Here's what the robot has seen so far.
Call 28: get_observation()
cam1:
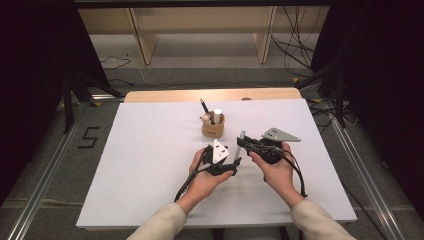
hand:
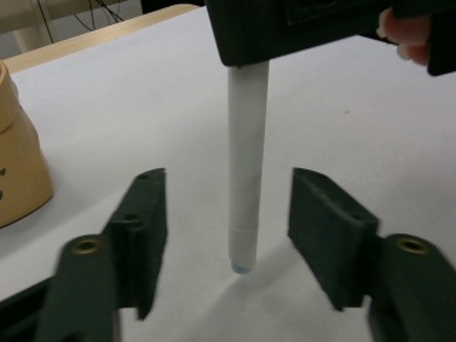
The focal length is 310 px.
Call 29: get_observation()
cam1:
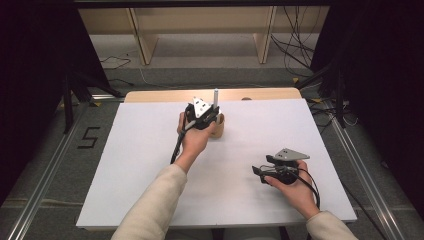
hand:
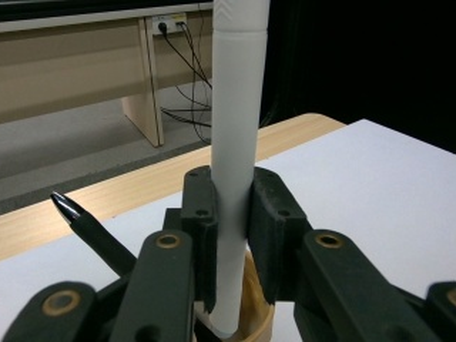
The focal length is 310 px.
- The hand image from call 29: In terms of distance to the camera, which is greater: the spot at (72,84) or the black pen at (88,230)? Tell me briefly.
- The spot at (72,84), I'd say.
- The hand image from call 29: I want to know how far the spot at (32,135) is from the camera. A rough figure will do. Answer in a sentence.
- The camera is 194 centimetres from the spot at (32,135).
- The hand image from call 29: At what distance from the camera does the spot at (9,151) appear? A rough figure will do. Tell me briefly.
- Approximately 177 centimetres.
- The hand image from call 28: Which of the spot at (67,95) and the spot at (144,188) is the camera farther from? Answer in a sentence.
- I'd go with the spot at (67,95).
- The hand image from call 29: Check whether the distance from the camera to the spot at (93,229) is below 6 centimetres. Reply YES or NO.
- NO
